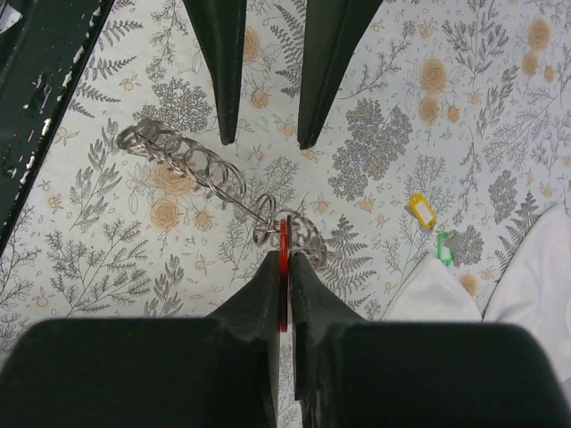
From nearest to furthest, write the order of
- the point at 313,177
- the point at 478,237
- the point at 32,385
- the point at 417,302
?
the point at 32,385
the point at 313,177
the point at 417,302
the point at 478,237

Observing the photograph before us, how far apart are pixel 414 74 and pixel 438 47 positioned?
0.05 metres

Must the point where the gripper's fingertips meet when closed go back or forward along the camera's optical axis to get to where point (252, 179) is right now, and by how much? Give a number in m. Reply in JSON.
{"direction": "forward", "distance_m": 0.223}

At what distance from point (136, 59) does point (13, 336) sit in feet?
0.93

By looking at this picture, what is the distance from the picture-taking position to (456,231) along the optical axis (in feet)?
1.53

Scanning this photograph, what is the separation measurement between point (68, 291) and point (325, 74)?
1.076 ft

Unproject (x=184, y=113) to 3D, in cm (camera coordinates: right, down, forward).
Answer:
(-10.3, -10.3, 34.2)

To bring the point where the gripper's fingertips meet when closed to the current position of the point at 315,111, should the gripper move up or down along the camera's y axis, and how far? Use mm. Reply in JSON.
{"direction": "up", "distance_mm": 60}

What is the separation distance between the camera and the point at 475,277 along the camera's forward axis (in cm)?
48.9

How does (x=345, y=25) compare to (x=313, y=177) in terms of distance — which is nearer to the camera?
(x=345, y=25)

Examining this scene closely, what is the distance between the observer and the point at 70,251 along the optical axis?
12.91 inches

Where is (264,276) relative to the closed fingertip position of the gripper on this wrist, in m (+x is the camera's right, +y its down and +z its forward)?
(-0.007, 0.000, -0.038)

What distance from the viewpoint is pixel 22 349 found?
0.03m

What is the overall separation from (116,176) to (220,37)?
0.26 metres

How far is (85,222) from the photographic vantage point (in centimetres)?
32.8

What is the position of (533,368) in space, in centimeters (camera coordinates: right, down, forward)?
(2.3, 1.4, 3.2)

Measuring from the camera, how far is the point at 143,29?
32.2 cm

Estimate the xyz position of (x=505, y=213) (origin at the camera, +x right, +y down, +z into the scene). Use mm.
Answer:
(306, -6, 489)

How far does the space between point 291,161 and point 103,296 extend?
23.6cm

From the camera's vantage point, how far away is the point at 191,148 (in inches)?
13.50

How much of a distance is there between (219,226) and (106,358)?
13.41 inches

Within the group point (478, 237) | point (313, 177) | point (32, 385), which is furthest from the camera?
point (478, 237)

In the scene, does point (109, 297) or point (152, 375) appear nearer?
point (152, 375)

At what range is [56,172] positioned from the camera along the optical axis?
0.32 m

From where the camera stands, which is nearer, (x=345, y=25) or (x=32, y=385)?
(x=32, y=385)

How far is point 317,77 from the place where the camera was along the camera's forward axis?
0.13m

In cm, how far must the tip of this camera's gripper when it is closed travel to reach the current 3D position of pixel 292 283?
4.3
